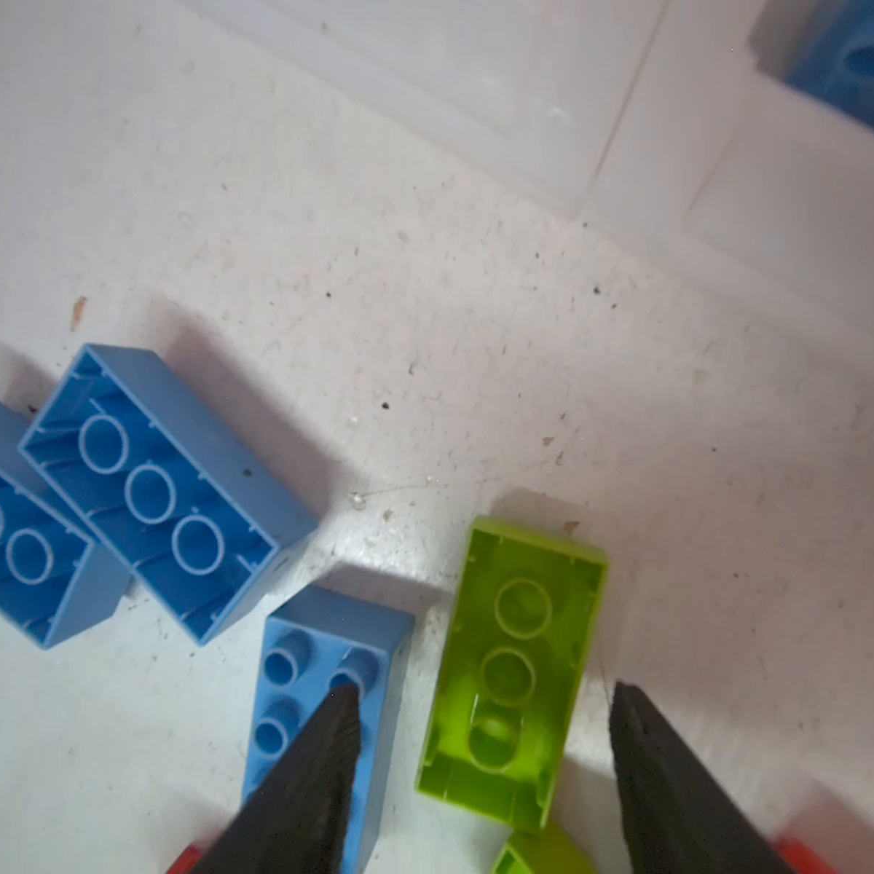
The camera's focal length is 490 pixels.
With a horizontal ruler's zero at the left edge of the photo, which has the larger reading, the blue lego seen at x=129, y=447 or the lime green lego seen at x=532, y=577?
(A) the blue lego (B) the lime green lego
(B)
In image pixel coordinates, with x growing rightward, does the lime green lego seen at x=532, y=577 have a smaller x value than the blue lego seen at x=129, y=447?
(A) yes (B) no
(B)
